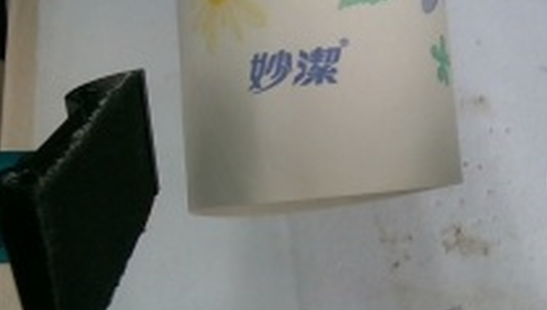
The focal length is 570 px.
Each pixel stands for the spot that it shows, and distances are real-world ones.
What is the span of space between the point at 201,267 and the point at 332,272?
0.05 metres

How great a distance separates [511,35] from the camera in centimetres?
29.9

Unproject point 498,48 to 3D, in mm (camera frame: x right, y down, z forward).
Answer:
(120, -57, 293)

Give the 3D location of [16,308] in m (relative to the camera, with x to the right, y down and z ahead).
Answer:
(-0.093, 0.056, 0.215)

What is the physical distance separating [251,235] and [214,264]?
0.73 inches

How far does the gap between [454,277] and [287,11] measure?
162 mm

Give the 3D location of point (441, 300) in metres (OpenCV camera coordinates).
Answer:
(0.068, 0.059, 0.226)

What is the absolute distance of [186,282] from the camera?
225 millimetres

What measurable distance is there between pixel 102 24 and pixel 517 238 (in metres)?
0.22

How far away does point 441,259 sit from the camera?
23.5cm

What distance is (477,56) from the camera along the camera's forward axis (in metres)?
0.29

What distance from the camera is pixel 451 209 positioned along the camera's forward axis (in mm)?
246

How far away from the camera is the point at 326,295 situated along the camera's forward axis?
0.23 meters

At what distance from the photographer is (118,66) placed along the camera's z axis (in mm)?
273

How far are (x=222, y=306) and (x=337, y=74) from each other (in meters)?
0.14

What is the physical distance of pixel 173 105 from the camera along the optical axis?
0.867 feet

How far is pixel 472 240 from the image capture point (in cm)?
24.0

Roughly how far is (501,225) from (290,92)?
0.567 ft
